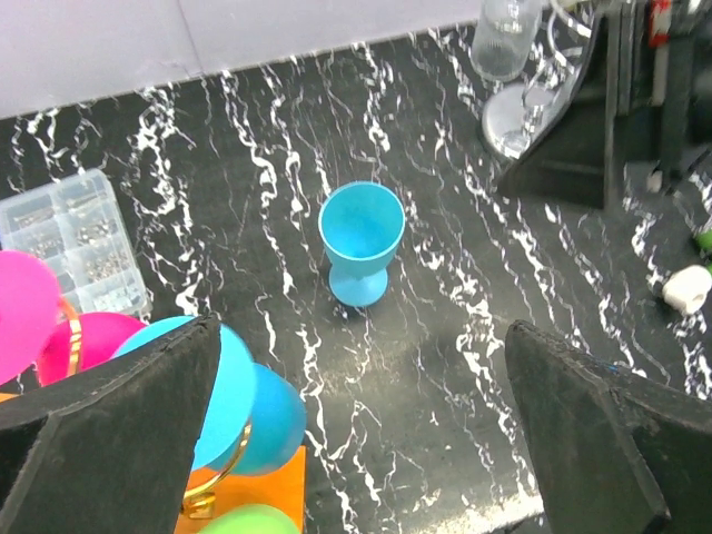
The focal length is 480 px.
Is pixel 298,312 at less than 900 millimetres from the camera? Reply YES or NO. -> YES.
Is pixel 167,73 at less than 2000 millimetres from the camera? Reply YES or NO. -> YES.
Is pixel 204,229 at less than 300 millimetres from the camera? Reply YES or NO. -> NO.
Is pixel 145,37 at less than 960 millimetres from the camera? Reply YES or NO. -> YES.
Is pixel 628,148 at less than 650 millimetres from the camera? Reply YES or NO. -> YES.
